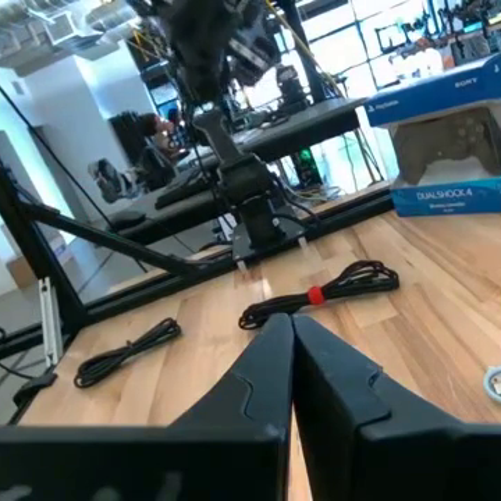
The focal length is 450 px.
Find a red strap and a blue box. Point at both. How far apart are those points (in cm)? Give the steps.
Red strap: at (315, 292), depth ≈ 53.1 cm
Blue box: at (447, 116), depth ≈ 58.1 cm
Offset in the image plane ≈ 28.7 cm
Depth offset = 58.1 − 53.1 = 5.0 cm
Distance = √(offset in the image plane² + depth offset²) = √(28.7² + 5.0²) = 29.1 cm
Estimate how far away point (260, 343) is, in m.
0.087
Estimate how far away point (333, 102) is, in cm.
129.7
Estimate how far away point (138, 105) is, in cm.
526.7
